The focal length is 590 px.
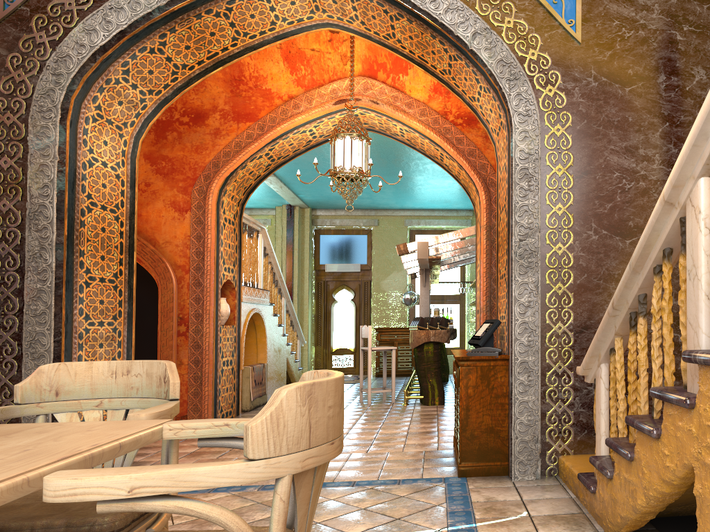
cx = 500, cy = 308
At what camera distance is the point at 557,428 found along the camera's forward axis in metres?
5.07

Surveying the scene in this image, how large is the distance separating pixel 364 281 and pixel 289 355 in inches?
166

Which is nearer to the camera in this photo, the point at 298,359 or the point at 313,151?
the point at 313,151

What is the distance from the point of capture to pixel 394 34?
571 cm

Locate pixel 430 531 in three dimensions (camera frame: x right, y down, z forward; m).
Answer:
(-0.40, 1.41, 3.74)

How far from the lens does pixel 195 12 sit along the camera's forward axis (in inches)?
198

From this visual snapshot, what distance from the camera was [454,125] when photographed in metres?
8.27

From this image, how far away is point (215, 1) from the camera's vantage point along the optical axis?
5021 millimetres

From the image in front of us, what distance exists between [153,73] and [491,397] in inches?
168

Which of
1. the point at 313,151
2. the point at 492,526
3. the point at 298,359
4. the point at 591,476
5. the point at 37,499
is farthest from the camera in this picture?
the point at 298,359

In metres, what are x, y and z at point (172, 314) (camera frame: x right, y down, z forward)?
(-4.27, 0.08, 7.78)

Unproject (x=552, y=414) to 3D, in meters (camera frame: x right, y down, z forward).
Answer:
(0.49, 0.91, 5.07)

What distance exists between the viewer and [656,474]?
285cm

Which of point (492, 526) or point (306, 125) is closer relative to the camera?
point (492, 526)

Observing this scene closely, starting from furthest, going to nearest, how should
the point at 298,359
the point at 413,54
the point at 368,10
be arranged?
1. the point at 298,359
2. the point at 413,54
3. the point at 368,10

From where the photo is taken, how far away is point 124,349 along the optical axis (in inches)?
221

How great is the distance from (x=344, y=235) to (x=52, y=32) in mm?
11171

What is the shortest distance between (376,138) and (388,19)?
4.52 metres

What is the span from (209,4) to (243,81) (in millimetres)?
3032

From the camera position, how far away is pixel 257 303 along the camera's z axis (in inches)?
387

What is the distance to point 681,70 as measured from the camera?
208 inches

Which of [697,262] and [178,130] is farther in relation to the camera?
[178,130]

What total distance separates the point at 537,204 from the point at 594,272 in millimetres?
783
